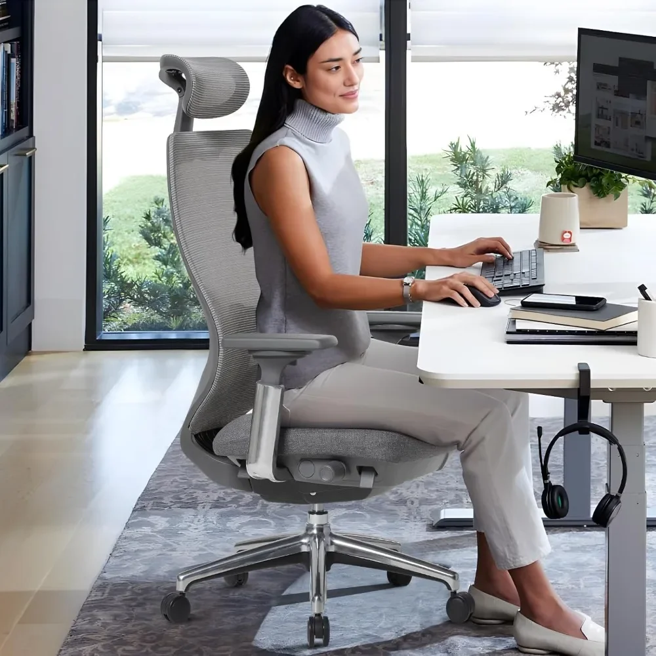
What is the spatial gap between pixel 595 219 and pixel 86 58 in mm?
3633

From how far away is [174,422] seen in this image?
675 cm

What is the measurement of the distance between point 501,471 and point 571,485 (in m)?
1.58

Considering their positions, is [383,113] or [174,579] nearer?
[174,579]

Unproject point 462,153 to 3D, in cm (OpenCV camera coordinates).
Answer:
(60, -78, 853)

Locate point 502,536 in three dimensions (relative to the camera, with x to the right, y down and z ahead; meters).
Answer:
(0.33, 0.39, 3.56)

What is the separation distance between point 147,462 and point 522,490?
2621 millimetres

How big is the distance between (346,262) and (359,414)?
17.1 inches

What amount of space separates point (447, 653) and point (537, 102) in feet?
16.2

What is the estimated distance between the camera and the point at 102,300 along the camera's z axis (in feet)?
28.8

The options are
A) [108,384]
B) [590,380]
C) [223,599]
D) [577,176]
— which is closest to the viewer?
[590,380]

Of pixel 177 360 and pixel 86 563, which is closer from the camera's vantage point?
pixel 86 563

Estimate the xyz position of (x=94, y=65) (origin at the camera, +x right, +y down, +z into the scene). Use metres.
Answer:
(-1.03, -1.15, 8.31)

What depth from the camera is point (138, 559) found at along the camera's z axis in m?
4.70

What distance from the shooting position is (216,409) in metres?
3.92

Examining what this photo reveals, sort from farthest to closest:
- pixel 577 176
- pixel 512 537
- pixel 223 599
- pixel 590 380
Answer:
1. pixel 577 176
2. pixel 223 599
3. pixel 512 537
4. pixel 590 380

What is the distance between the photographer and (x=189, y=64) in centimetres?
384

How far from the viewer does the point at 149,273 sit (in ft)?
28.8

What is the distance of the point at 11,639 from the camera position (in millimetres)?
4019

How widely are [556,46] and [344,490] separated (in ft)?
16.2

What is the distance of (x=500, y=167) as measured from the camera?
856 centimetres

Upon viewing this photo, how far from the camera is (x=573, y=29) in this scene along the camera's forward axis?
8.28 meters

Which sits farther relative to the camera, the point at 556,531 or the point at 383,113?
the point at 383,113
